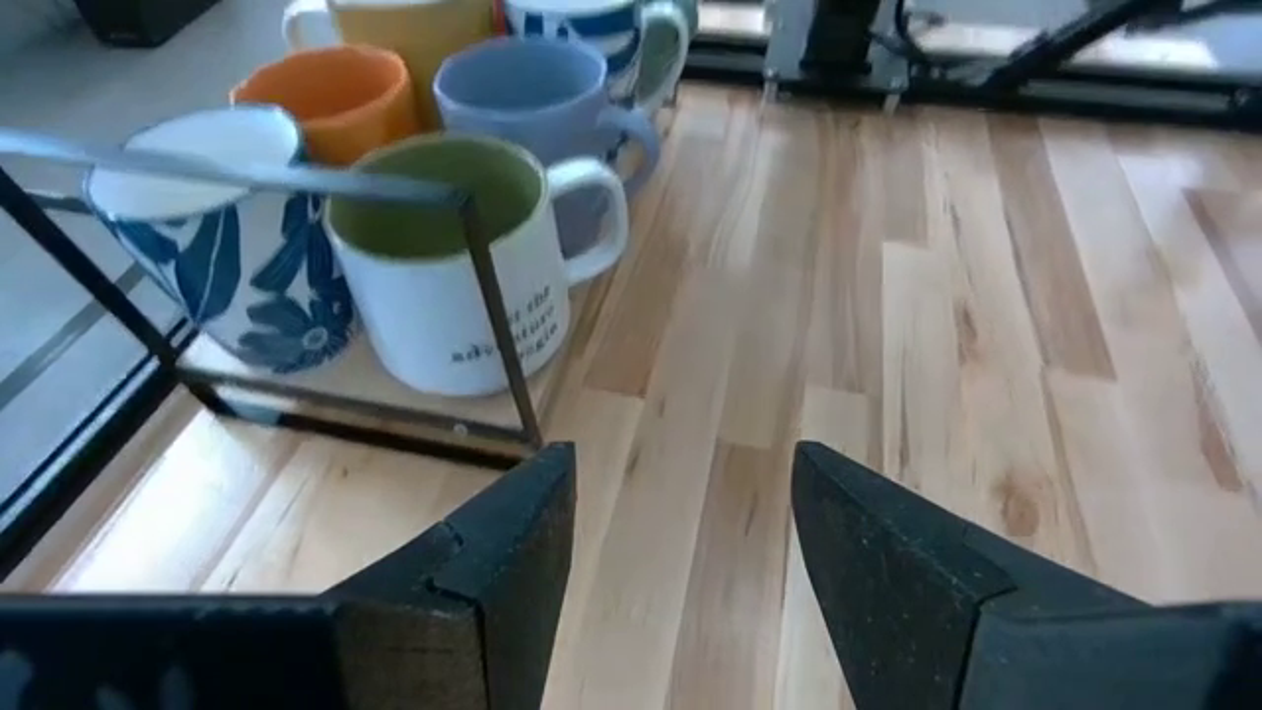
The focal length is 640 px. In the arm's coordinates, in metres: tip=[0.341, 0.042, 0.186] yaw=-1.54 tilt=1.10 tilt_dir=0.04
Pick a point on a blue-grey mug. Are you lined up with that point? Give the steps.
Blue-grey mug: at (519, 87)
Where the gripper would land if lowered straight down: below the image
Gap right in the image: about -0.077 m
Gap up in the image: about 0.293 m
Image right, in the arm's axes = (cos(yaw), sin(yaw)) = (cos(-1.54), sin(-1.54)) = (0.031, -1.000)
Image up, in the arm's axes = (-sin(yaw), cos(yaw)) = (1.000, 0.031)
Move = gap right * image right + gap up * image up = -0.077 * (0.031, -1.000) + 0.293 * (1.000, 0.031) = (0.291, 0.086) m
Goal = tip + move = (0.341, 0.042) + (0.291, 0.086) = (0.632, 0.128) m
Distance to move = sqrt(0.291^2 + 0.086^2) = 0.303 m
Lined up (within 0.02 m)? 0.303 >= 0.02, so no
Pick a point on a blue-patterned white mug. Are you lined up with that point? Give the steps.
Blue-patterned white mug: at (229, 243)
Where the gripper would land if lowered straight down: below the image
Gap right in the image: about -0.174 m
Gap up in the image: about 0.145 m
Image right, in the arm's axes = (cos(yaw), sin(yaw)) = (cos(-1.54), sin(-1.54)) = (0.031, -1.000)
Image up, in the arm's axes = (-sin(yaw), cos(yaw)) = (1.000, 0.031)
Move = gap right * image right + gap up * image up = -0.174 * (0.031, -1.000) + 0.145 * (1.000, 0.031) = (0.140, 0.178) m
Goal = tip + move = (0.341, 0.042) + (0.140, 0.178) = (0.481, 0.220) m
Distance to move = sqrt(0.140^2 + 0.178^2) = 0.226 m
Lined up (within 0.02 m)? 0.226 >= 0.02, so no
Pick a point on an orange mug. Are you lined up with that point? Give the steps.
Orange mug: at (340, 85)
Where the gripper would land if lowered straight down: below the image
Gap right in the image: about -0.175 m
Gap up in the image: about 0.292 m
Image right, in the arm's axes = (cos(yaw), sin(yaw)) = (cos(-1.54), sin(-1.54)) = (0.031, -1.000)
Image up, in the arm's axes = (-sin(yaw), cos(yaw)) = (1.000, 0.031)
Move = gap right * image right + gap up * image up = -0.175 * (0.031, -1.000) + 0.292 * (1.000, 0.031) = (0.287, 0.184) m
Goal = tip + move = (0.341, 0.042) + (0.287, 0.184) = (0.628, 0.226) m
Distance to move = sqrt(0.287^2 + 0.184^2) = 0.341 m
Lined up (within 0.02 m)? 0.341 >= 0.02, so no
